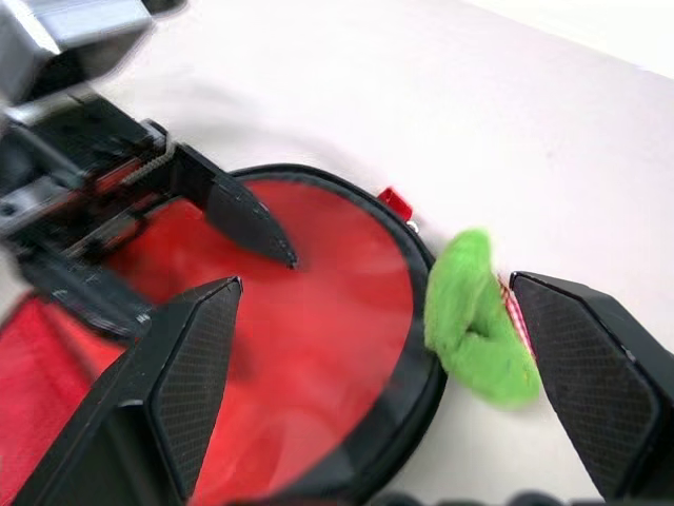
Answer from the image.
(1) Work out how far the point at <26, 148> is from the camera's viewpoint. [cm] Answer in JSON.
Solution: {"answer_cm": 14.5}
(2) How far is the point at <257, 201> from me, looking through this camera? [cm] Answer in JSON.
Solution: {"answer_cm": 18.9}
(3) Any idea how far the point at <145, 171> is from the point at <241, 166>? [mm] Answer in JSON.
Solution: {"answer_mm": 78}
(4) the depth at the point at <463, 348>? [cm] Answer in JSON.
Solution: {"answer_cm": 16.3}
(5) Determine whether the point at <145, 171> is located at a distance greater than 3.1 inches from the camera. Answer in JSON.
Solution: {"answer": true}
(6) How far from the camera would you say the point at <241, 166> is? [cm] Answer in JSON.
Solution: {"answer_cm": 24.5}
